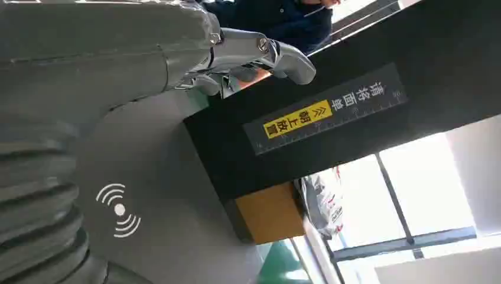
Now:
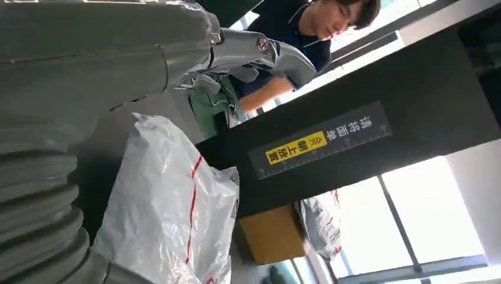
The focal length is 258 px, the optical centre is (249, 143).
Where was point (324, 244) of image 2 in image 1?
[325, 222]
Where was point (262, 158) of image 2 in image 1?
[259, 132]
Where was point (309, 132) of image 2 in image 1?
[312, 102]
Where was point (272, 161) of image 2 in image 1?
[270, 135]
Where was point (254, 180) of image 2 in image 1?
[251, 156]
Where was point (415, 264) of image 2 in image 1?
[407, 236]
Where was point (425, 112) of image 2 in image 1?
[445, 76]
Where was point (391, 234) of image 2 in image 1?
[386, 208]
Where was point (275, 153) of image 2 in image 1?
[274, 126]
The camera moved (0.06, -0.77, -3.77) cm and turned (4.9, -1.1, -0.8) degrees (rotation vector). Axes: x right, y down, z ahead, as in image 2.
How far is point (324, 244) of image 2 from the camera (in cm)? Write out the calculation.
Match in image 1: (325, 222)
Lens distortion: small
Without the rotation = (325, 222) rotated by (-4.9, 1.1, 0.8) degrees = (332, 249)
Parallax in x = 332 − 324 = 8 px, too small to triangulate
Depth by eye ≈ 43.6 cm
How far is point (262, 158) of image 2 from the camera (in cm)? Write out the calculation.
Match in image 1: (259, 132)
Lens distortion: small
Without the rotation = (259, 132) rotated by (-4.9, 1.1, 0.8) degrees = (264, 154)
Parallax in y = 154 − 158 = -4 px, too small to triangulate
Depth by eye ≈ 37.1 cm
